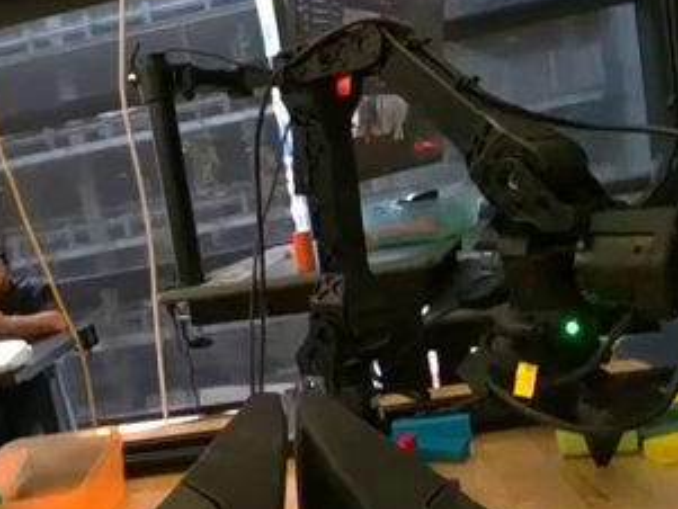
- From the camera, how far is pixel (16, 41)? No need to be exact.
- approximately 3.1 meters
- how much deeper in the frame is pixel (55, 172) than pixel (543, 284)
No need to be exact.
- approximately 2.6 meters
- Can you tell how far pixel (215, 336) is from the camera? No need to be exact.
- approximately 1.3 meters
